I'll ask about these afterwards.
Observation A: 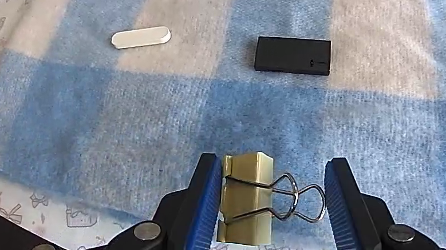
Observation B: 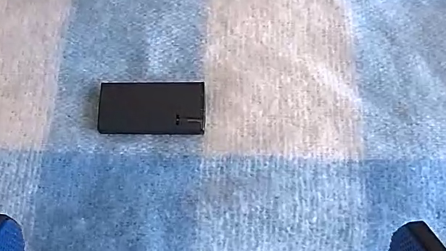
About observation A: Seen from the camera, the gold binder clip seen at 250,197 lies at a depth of 4.8 inches.
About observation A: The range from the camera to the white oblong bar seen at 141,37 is 12.8 inches.
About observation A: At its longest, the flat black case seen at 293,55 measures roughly 2.7 inches.
